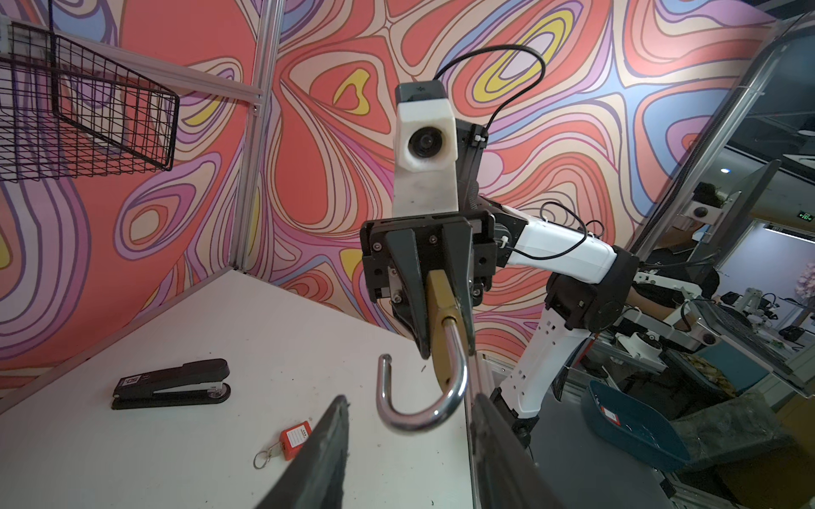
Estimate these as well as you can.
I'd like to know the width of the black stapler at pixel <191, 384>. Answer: 0.059 m
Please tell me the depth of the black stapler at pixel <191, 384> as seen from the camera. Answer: 0.471 m
